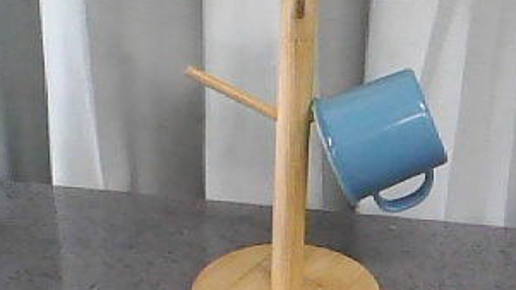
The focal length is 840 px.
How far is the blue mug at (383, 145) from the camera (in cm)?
51.5
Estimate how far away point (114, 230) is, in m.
0.664
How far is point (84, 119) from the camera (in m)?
0.716
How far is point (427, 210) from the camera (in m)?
0.707
